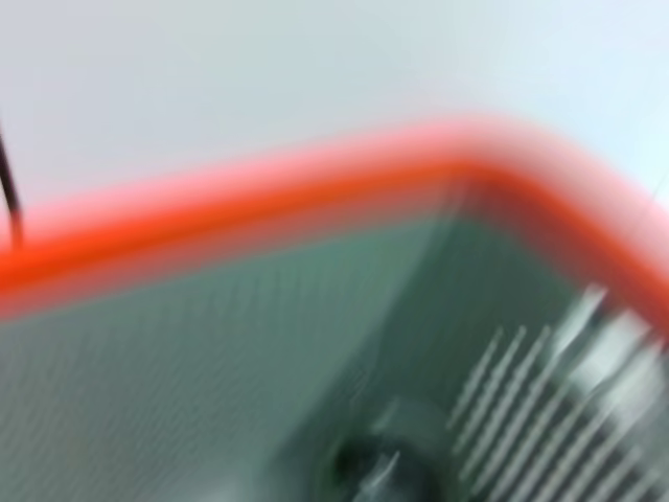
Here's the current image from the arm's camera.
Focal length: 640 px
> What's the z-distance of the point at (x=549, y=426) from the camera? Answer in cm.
Approximately 31 cm
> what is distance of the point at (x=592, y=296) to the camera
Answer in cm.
Approximately 27 cm
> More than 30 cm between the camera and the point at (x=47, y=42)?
No
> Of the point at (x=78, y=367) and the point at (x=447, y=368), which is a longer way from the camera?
The point at (x=447, y=368)
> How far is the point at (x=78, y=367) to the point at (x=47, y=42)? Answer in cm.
Approximately 13 cm
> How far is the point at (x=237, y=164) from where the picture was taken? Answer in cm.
Approximately 24 cm
